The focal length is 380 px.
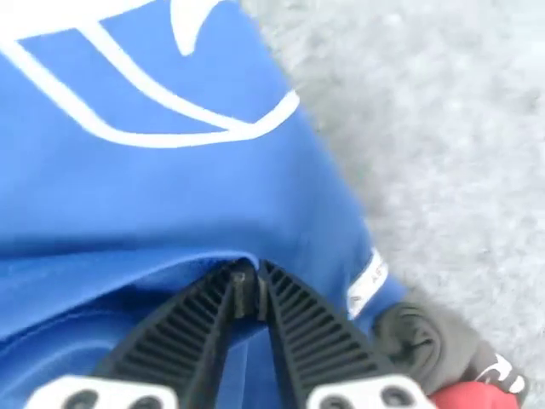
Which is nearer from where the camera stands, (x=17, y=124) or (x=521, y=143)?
(x=17, y=124)

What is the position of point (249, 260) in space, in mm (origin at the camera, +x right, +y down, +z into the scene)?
(-10, 19, 128)

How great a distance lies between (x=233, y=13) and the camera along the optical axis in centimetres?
13.8

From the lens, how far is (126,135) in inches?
4.76

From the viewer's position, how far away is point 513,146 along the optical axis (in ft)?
0.720

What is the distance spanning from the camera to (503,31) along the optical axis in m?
0.202

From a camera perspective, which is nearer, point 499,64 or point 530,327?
point 499,64

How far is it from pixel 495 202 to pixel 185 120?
181 millimetres

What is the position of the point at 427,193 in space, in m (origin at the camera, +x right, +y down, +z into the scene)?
(0.075, -0.006, 0.195)

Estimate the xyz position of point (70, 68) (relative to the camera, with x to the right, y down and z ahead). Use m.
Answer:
(-0.062, -0.040, 0.113)

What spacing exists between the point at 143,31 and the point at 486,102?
6.82 inches

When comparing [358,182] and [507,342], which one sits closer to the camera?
[358,182]

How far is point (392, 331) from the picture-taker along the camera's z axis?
0.514ft

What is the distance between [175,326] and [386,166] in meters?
0.123

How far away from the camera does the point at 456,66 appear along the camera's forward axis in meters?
0.191

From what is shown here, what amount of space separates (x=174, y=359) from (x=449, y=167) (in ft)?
0.548

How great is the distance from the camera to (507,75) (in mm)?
208

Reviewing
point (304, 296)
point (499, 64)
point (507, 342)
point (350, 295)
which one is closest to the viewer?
point (304, 296)

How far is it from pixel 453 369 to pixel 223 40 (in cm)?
16.1

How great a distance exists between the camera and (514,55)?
0.684 feet

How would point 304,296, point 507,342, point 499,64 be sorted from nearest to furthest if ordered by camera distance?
point 304,296 < point 499,64 < point 507,342

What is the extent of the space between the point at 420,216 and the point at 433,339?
2.53 inches

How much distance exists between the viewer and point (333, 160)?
0.532ft
